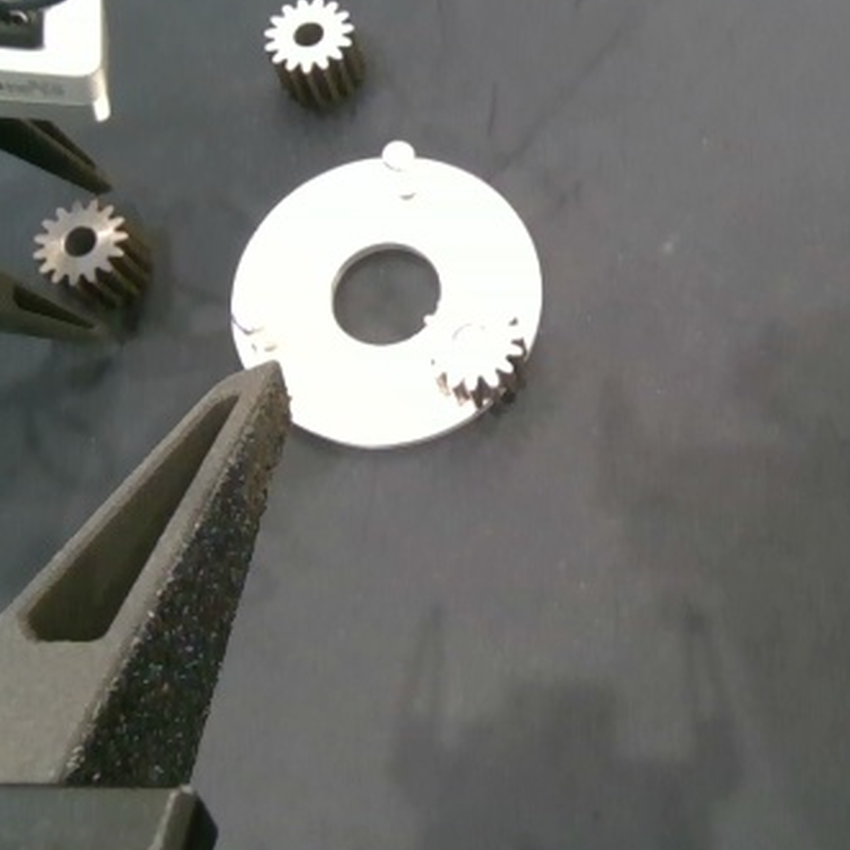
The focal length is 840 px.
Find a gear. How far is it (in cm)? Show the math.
Position in the image: (312, 47)
Edge pixels: (279, 71), (352, 34)
Apparent size = √((352 − 279)² + (71 − 34)²) = 82 px
Physical size ≈ 3.8 cm
Distance from the camera = focal length × physical size ÷ apparent size = 840 × 3.8 ÷ 82 = 38.9 cm
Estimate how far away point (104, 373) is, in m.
0.373
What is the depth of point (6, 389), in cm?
37.4
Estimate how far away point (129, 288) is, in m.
0.375
